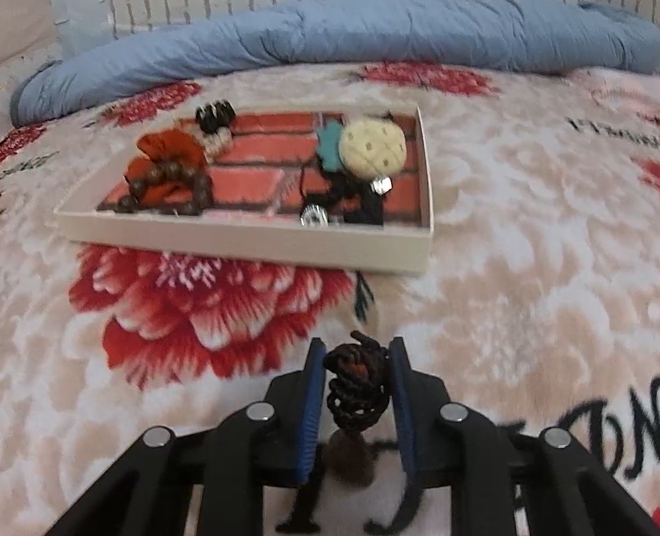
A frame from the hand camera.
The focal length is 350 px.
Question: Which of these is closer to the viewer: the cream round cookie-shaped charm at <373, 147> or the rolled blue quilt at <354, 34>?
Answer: The cream round cookie-shaped charm

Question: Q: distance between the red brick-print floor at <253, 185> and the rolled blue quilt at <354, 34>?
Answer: 55.3 centimeters

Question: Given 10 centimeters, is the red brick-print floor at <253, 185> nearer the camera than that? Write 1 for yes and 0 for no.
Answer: 0

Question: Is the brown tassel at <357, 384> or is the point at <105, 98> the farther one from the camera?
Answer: The point at <105, 98>

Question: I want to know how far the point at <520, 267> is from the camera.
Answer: 21.0 centimeters

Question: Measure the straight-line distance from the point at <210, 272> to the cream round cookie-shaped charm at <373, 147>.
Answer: 15.6 centimeters

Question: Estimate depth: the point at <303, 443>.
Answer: 7.4 centimeters

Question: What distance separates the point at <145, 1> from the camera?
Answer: 84.9 centimeters

